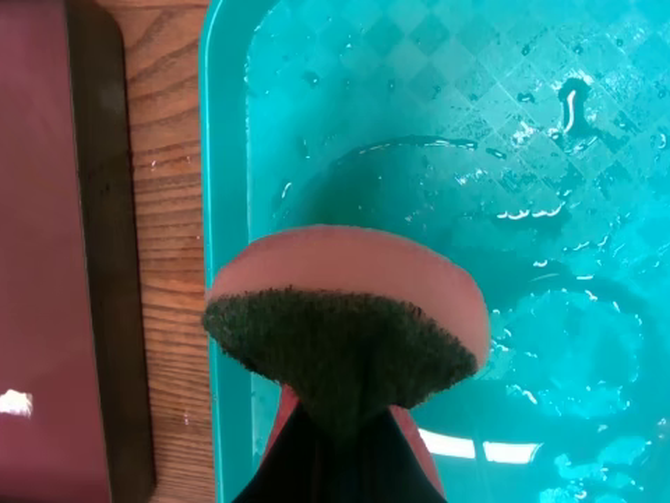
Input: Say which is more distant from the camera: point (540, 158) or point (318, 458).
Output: point (540, 158)
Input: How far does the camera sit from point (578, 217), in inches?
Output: 7.0
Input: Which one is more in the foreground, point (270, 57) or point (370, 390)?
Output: point (370, 390)
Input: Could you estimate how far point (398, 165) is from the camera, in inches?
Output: 7.3
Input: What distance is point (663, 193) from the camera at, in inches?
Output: 6.7
